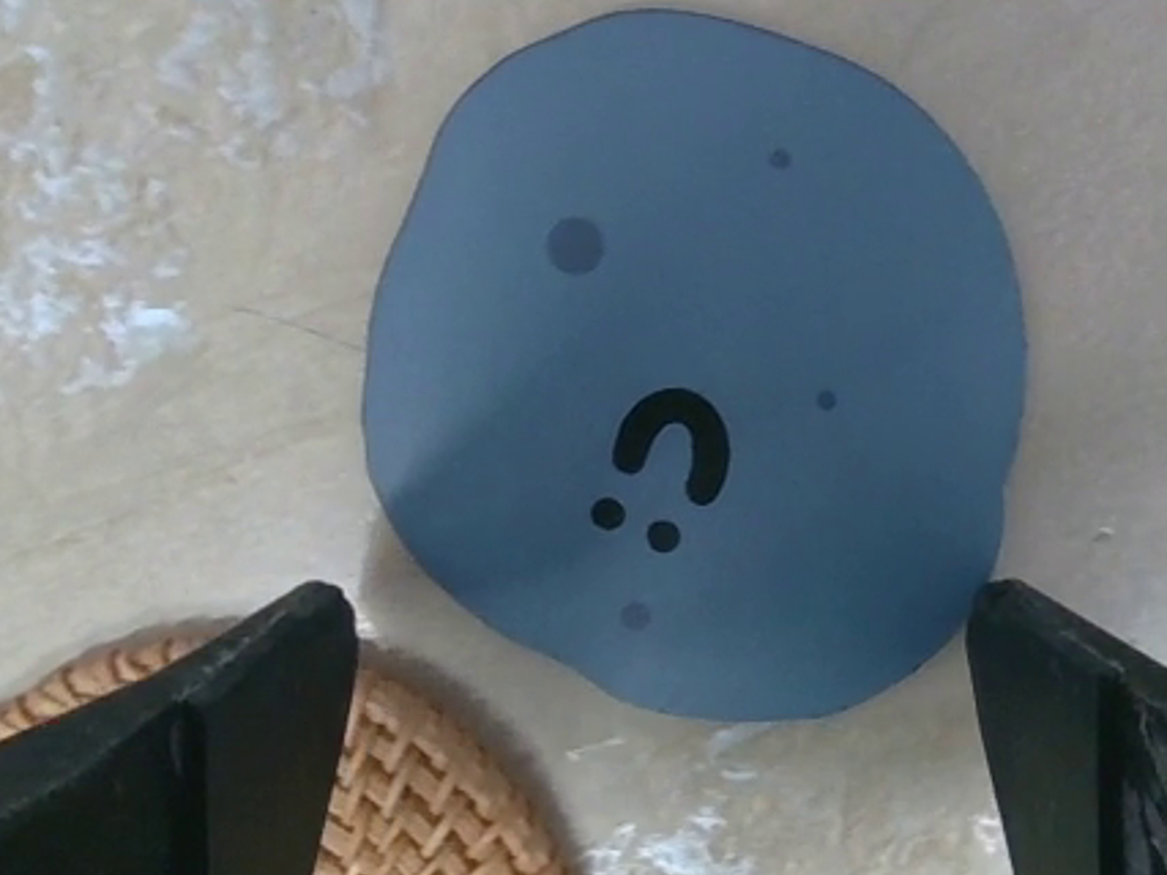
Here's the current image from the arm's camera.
estimated width of the grey-blue coaster: 8 cm
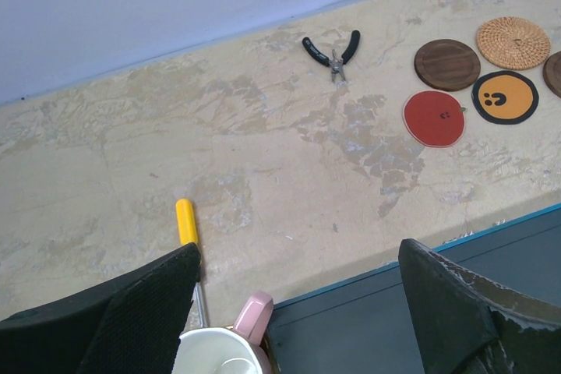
estimated width of the red coaster at (434, 118): 8 cm
